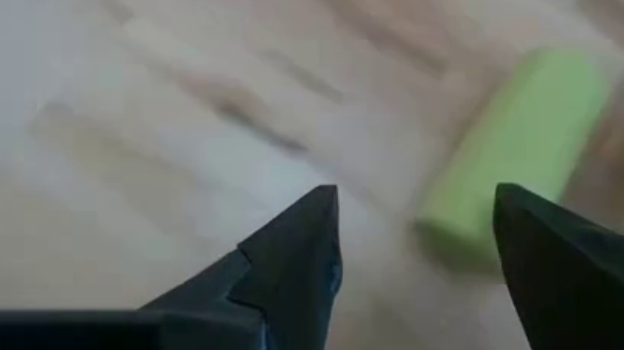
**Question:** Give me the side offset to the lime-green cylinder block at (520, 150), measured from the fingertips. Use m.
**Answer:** Right: 0.028 m

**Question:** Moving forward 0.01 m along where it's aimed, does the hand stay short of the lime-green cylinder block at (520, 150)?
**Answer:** Yes

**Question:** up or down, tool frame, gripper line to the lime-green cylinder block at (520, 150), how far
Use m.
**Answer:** Up: 0.002 m

